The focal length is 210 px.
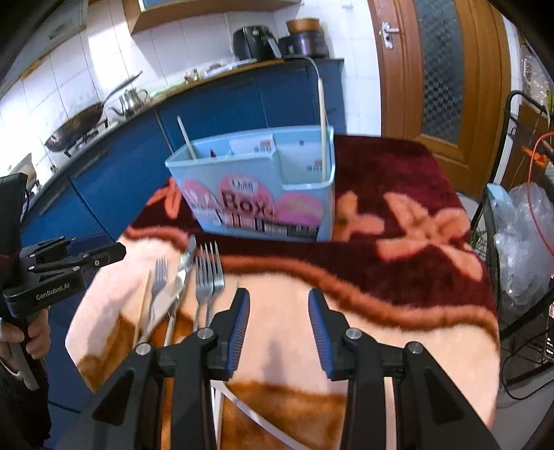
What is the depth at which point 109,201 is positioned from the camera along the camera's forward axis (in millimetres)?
571

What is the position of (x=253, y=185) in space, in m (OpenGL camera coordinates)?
(-0.023, 0.053, -0.198)

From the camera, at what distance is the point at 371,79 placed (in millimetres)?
985

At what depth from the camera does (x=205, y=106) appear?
2.187ft

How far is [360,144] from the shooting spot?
383 millimetres

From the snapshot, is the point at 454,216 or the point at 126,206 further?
the point at 126,206

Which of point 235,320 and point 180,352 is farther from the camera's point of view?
point 235,320

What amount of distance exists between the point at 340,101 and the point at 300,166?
4.562 ft

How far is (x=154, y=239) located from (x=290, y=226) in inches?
8.92

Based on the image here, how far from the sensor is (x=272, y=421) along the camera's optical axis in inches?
4.77

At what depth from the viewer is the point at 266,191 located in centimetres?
20.0

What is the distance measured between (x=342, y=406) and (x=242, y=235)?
21.8cm

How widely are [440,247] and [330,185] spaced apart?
0.490 ft

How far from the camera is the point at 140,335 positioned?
0.192 m

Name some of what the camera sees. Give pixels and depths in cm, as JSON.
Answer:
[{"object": "blanket", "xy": [398, 249], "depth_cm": 20.3}]

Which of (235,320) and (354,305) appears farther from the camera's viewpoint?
(354,305)

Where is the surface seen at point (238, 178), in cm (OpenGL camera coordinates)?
(-3.8, 6.0, -19.6)

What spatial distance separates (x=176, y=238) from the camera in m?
0.292
